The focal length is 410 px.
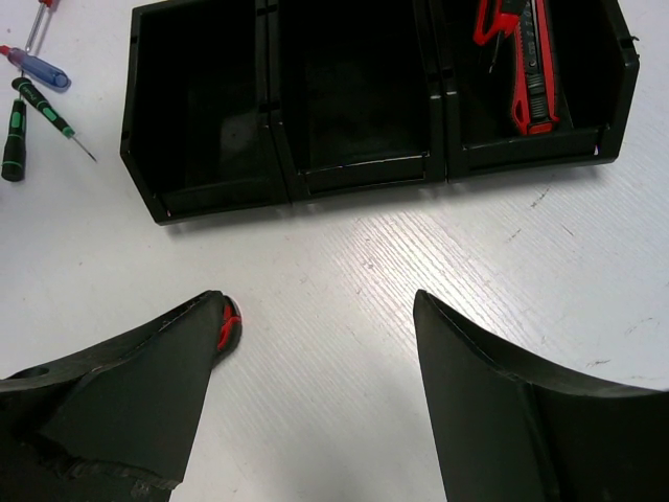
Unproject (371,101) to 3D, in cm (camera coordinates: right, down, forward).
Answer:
(3.3, -14.0, 37.0)

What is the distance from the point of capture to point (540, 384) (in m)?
0.068

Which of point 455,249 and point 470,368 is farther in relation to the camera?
point 455,249

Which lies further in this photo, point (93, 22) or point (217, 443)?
point (93, 22)

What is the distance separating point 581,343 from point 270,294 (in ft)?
0.783

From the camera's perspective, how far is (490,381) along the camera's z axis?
0.260 feet

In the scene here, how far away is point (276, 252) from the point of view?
13.85 inches

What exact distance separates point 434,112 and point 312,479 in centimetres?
27.8

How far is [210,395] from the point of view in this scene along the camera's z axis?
1.084 feet

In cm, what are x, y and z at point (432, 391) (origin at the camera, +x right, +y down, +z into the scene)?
(3.0, 4.1, 12.5)

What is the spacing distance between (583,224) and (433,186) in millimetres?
118

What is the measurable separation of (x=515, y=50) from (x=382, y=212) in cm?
16.0

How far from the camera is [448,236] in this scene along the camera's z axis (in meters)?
0.328

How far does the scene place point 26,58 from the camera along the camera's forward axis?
1.497 feet

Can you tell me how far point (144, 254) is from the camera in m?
0.375

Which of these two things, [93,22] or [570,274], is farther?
[93,22]

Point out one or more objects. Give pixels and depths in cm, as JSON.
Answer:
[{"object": "screwdrivers", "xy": [42, 105], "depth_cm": 43.1}]

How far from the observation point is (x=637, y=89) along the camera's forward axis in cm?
32.9
